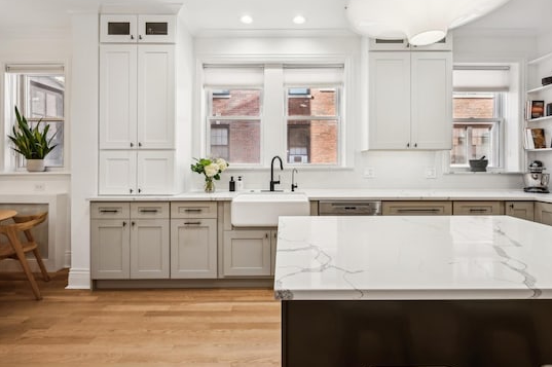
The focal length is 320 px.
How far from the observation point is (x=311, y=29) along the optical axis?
3502mm

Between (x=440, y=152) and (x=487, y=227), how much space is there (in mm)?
2310

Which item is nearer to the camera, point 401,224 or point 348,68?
point 401,224

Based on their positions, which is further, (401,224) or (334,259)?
(401,224)

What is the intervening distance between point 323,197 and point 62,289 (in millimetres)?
2689

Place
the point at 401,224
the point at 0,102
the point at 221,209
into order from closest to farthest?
the point at 401,224, the point at 221,209, the point at 0,102

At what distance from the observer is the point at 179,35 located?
3288 millimetres

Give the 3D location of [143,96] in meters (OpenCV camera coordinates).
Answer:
(-1.30, -0.87, 3.26)

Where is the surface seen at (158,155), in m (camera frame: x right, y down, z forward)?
(-1.16, -0.28, 3.30)

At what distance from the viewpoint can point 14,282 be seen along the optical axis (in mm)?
3559

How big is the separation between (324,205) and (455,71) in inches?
90.6

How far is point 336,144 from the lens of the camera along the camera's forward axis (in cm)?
382

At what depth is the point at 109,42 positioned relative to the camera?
3.23m

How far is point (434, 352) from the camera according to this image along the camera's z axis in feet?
3.33

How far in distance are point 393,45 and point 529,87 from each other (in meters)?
1.74

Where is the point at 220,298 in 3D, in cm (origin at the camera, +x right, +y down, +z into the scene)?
(-50, 105, 304)

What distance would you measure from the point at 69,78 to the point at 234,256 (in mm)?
2773

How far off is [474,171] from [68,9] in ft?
15.1

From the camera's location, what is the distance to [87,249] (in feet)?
11.0

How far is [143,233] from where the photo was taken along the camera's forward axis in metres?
3.22

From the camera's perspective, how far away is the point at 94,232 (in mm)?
3246

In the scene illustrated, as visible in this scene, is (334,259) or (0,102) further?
(0,102)

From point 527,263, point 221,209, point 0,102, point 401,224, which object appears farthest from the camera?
point 0,102
